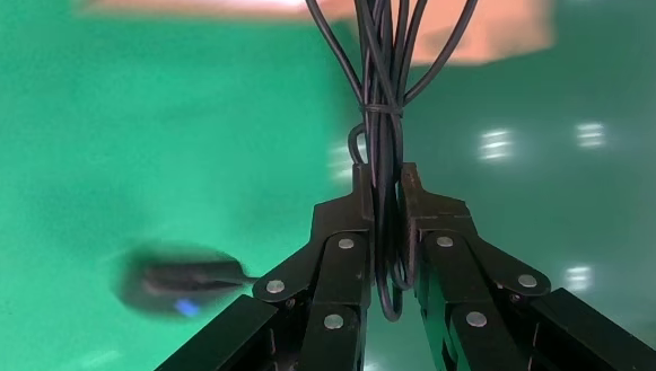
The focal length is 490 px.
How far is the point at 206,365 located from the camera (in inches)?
3.25

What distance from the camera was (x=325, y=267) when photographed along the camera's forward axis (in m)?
0.108

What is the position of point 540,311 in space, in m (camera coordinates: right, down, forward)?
(0.040, 0.024, 0.091)

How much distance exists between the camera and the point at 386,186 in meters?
0.145

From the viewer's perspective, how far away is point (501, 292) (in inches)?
3.91

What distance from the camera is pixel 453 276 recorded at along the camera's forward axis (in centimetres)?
10.2

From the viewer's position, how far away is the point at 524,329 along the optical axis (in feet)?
0.316

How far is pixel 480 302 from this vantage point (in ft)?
0.306

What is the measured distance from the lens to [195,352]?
86 mm

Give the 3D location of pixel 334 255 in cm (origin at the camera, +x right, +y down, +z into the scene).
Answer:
(0.2, 1.6, 11.4)
